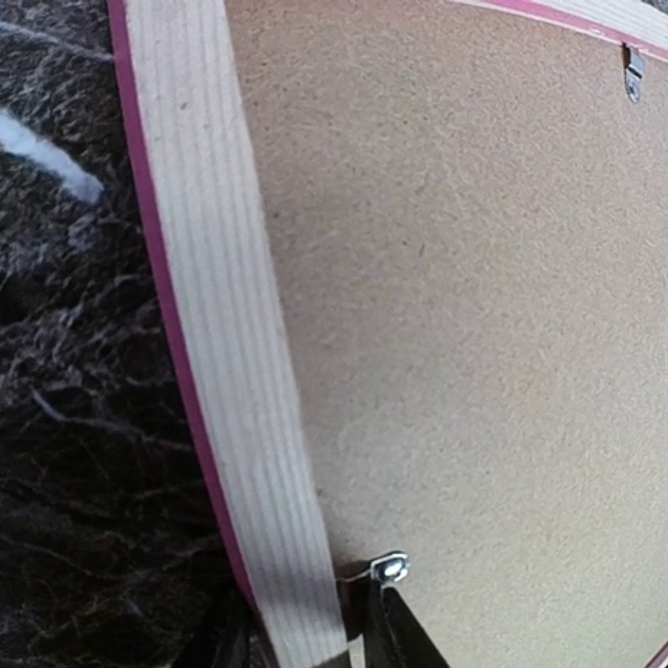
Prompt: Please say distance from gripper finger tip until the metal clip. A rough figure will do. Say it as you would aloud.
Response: two centimetres

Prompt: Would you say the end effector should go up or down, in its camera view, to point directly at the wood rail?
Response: up

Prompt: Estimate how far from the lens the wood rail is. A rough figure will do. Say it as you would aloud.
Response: eight centimetres

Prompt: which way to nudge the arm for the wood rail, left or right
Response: left

